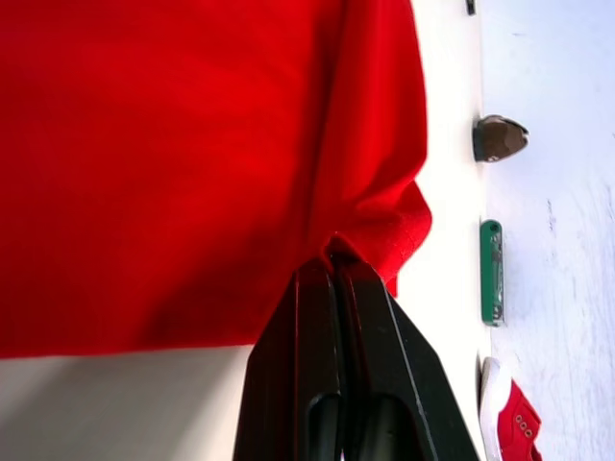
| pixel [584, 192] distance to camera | 56.9 centimeters |
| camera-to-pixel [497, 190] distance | 59.9 centimeters |
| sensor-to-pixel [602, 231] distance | 55.9 centimeters |
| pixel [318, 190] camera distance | 13.8 centimeters |
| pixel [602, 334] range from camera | 54.7 centimeters |
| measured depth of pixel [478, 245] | 49.7 centimeters |
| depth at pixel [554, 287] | 57.0 centimeters |
